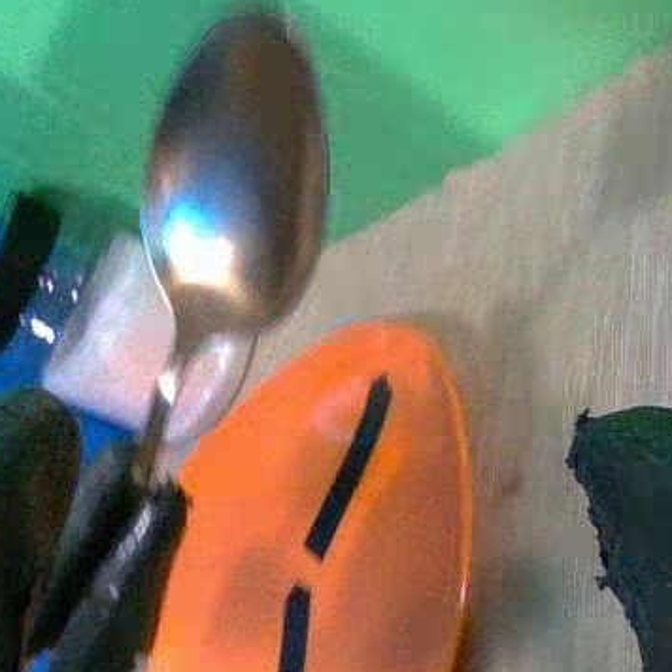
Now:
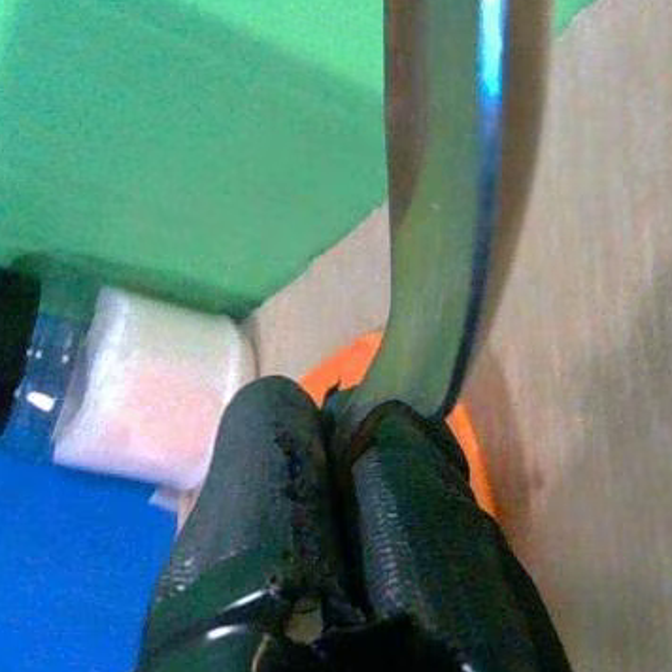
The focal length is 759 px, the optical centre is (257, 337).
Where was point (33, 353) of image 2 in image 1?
[43, 283]
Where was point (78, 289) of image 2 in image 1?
[94, 230]
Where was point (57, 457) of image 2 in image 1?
[45, 388]
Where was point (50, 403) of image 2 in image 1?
[51, 334]
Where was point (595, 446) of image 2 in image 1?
hidden
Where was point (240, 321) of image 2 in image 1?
hidden
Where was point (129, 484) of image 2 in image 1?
[106, 426]
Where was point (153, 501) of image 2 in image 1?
hidden
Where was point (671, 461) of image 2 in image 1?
hidden
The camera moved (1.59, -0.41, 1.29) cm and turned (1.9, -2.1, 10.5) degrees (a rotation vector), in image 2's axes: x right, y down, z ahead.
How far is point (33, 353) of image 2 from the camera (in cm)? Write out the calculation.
Same point in image 1: (43, 283)
Lens distortion: small
With the camera's turn undone = (43, 283) rotated by (-1.9, 2.1, -10.5) degrees = (69, 345)
Parallax in x = 69 − 33 = 36 px
Pixels from centre = 69 − 257 = -188 px
Depth = (focal length × move right − pixels from centre × move ahead) ÷ parallax = (759 × 1.59 − (-188) × 1.29) ÷ 36 = (1206.81 − (-242.52)) ÷ 36 = 1449.33 ÷ 36 = 40.3 cm
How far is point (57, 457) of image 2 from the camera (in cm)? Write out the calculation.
Same point in image 1: (45, 388)
Lens distortion: small
With the camera's turn undone = (45, 388) rotated by (-1.9, 2.1, -10.5) degrees = (89, 448)
Parallax in x = 89 − 57 = 32 px
Pixels from centre = 89 − 257 = -168 px
Depth = (focal length × move right − pixels from centre × move ahead) ÷ parallax = (759 × 1.59 − (-168) × 1.29) ÷ 32 = (1206.81 − (-216.72)) ÷ 32 = 1423.53 ÷ 32 = 44.5 cm
